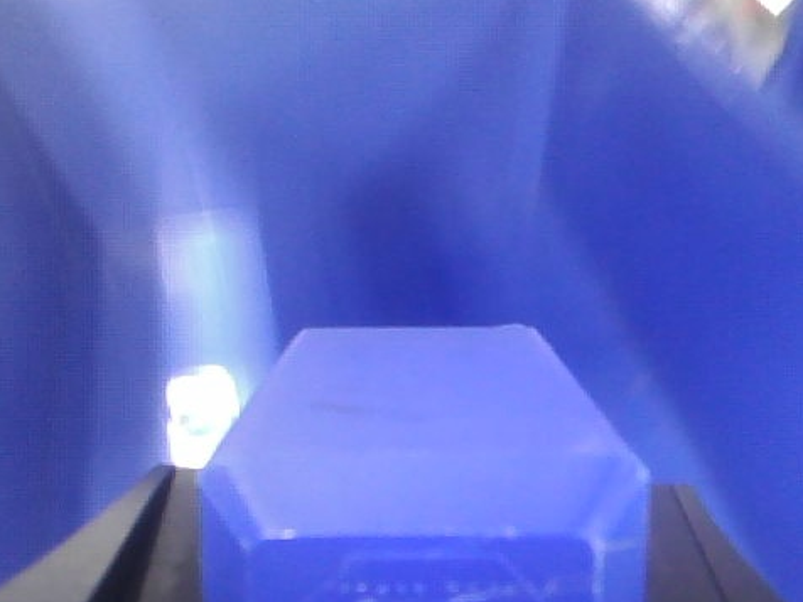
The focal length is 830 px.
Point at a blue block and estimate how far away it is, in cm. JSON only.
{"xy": [424, 513], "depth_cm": 7.7}
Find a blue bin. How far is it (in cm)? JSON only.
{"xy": [139, 184], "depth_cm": 48.5}
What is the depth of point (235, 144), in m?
0.48
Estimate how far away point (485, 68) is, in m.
0.48
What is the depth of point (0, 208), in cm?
40.1
